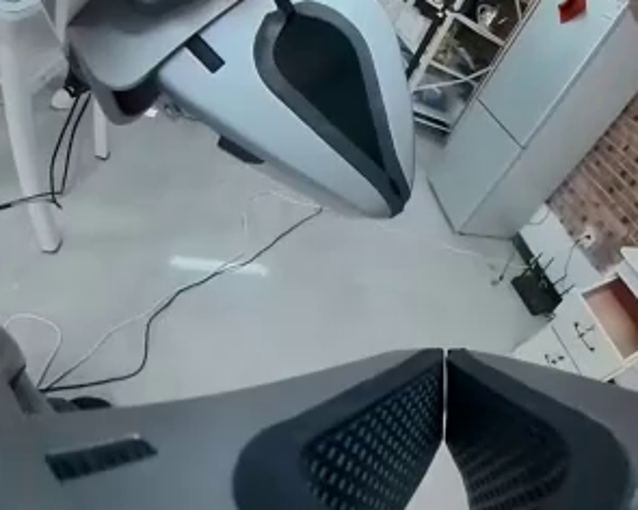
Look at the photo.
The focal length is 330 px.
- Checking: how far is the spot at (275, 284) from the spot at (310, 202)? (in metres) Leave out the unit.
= 0.51
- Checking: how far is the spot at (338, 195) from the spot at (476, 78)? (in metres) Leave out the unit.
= 2.86
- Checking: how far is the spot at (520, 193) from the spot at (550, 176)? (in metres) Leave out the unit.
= 0.21
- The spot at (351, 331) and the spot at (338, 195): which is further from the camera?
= spot at (351, 331)
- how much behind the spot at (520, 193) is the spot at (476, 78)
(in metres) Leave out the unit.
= 0.65
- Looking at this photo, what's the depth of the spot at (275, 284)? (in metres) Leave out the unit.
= 1.33
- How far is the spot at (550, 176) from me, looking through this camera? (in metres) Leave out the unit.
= 1.51
